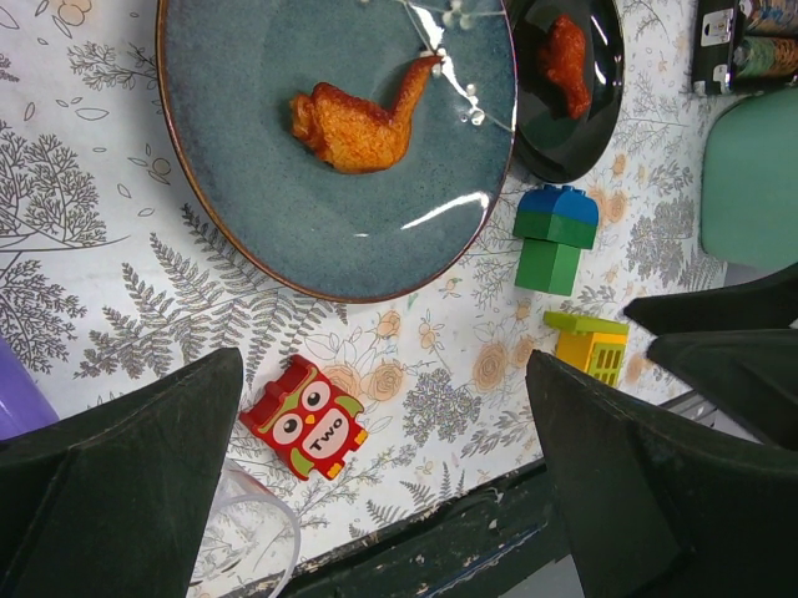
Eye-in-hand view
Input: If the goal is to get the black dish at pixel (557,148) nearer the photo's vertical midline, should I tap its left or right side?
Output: right
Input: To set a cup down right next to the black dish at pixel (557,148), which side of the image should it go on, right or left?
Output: right
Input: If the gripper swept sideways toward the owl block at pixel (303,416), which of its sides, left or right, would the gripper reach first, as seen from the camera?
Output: right
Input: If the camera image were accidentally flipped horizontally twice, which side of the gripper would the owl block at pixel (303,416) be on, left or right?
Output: left
